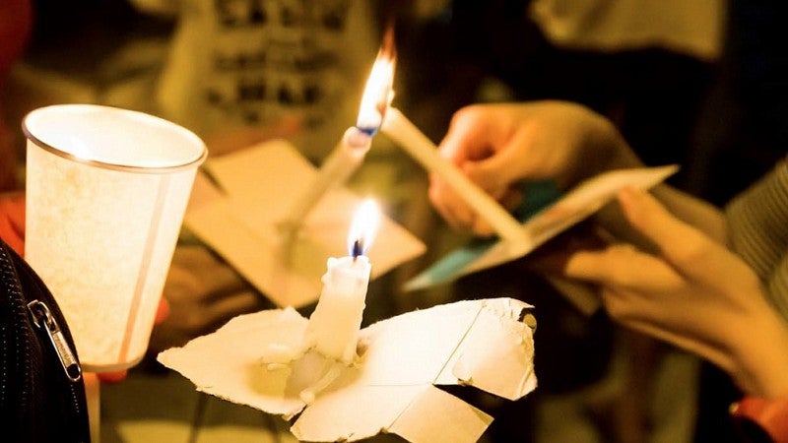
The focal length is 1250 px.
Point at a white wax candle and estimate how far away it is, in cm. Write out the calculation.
Pixel: (450, 174)
Edge pixels: (385, 115), (523, 239)
Span in the image = sqrt((523 - 385)^2 + (239 - 115)^2) = 186 px
Physical span ≈ 8.2 cm
Distance from the camera = focal length * physical span / span in the image = 1250 * 8.2 / 186 = 55.1 cm
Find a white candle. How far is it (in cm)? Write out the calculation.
Pixel: (344, 291)
Edge pixels: (326, 356), (369, 201)
Span in the image = sqrt((369 - 326)^2 + (356 - 201)^2) = 161 px
Physical span ≈ 5.4 cm
Distance from the camera = focal length * physical span / span in the image = 1250 * 5.4 / 161 = 41.9 cm
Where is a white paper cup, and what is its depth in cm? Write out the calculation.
Pixel: (106, 221)
Edge pixels: (104, 106), (106, 370)
Span in the image = sqrt((106 - 104)^2 + (370 - 106)^2) = 264 px
Physical span ≈ 9.8 cm
Distance from the camera = focal length * physical span / span in the image = 1250 * 9.8 / 264 = 46.4 cm
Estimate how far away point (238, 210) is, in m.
0.601
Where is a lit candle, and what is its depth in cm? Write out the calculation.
Pixel: (350, 141)
Edge pixels: (291, 233), (391, 34)
Span in the image = sqrt((391 - 291)^2 + (233 - 34)^2) = 223 px
Physical span ≈ 9.1 cm
Distance from the camera = focal length * physical span / span in the image = 1250 * 9.1 / 223 = 51.0 cm
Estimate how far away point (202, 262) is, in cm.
56.1
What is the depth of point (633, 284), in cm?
60.4
